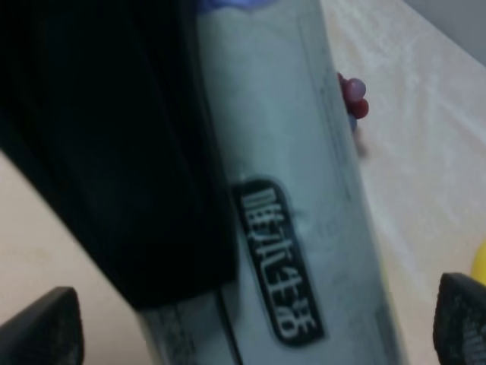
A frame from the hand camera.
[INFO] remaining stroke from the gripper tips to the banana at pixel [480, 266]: 19.8 cm.
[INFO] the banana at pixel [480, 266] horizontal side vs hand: Right.
